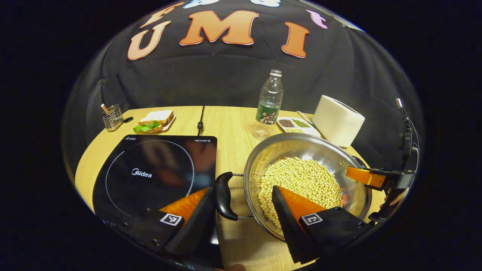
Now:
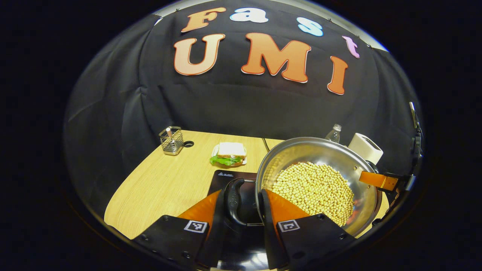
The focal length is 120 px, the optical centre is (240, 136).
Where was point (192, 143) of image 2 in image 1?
[132, 118]
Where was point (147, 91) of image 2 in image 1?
[106, 81]
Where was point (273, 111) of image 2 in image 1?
[215, 78]
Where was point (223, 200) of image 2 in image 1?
on the gripper
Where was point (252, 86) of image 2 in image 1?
[190, 55]
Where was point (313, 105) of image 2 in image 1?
[263, 68]
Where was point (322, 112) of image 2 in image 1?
hidden
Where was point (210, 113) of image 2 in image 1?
[155, 90]
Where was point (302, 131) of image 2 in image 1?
[255, 100]
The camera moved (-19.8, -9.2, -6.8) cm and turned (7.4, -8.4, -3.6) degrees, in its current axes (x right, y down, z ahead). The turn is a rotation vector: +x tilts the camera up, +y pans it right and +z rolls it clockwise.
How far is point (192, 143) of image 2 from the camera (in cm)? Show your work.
Same point in image 1: (132, 118)
Lens distortion: too large to triangulate
Estimated depth: about 54.2 cm
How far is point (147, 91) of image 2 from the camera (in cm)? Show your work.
Same point in image 1: (106, 81)
Lens distortion: too large to triangulate
Estimated depth: about 51.2 cm
